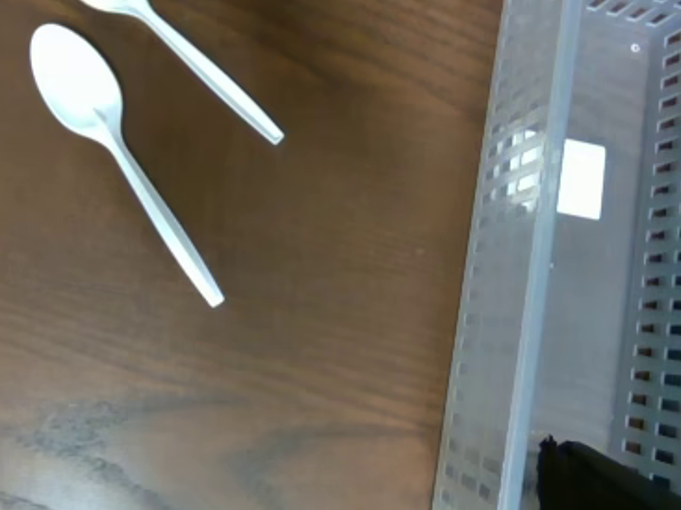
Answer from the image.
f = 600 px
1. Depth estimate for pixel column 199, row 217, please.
Pixel column 199, row 217 sits about 12.5 inches away.
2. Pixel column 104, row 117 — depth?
Maybe 11.9 inches.
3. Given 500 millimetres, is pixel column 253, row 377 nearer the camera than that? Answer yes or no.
yes
